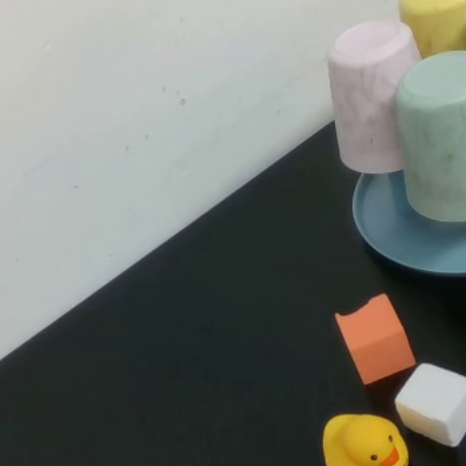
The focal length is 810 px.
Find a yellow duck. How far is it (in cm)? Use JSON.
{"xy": [367, 458], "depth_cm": 42.7}
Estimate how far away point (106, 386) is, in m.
0.593
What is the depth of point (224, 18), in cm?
64.2
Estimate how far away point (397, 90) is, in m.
0.481
